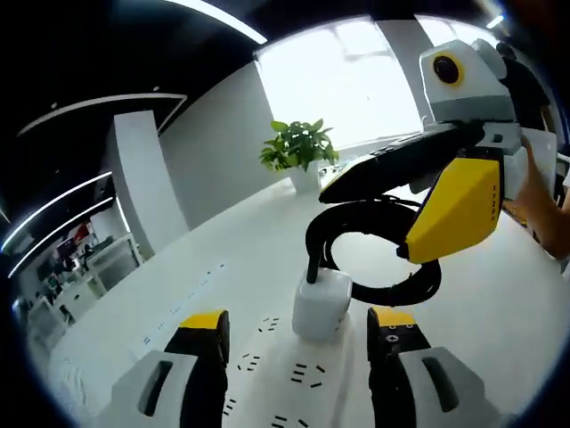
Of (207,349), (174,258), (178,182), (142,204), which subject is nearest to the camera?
(207,349)

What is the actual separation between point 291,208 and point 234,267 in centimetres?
35.2

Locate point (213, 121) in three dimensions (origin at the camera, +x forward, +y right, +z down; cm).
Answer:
(227.8, -116.8, -150.1)

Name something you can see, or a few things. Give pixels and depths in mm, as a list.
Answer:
- white charger (321, 306): 114 mm
- white power strip (276, 352): 131 mm
- potted plant (298, 147): 781 mm
- white desk (223, 241): 564 mm

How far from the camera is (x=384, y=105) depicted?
1661mm

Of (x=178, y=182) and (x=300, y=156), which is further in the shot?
(x=178, y=182)

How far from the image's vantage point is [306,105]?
1.931 m

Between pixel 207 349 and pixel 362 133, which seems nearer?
pixel 207 349

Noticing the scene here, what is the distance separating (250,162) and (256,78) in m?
1.202

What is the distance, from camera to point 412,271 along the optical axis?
19.5 cm

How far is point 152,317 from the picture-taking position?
25.5 cm

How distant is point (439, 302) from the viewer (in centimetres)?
13.7

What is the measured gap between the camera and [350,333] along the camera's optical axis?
0.484 feet

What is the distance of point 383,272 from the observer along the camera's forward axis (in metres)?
0.218

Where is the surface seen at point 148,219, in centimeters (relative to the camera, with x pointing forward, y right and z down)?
(199.7, -196.3, -6.5)

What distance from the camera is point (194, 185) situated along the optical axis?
2.817 m

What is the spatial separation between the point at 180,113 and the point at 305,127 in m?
2.862

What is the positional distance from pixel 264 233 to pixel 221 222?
41.0 centimetres
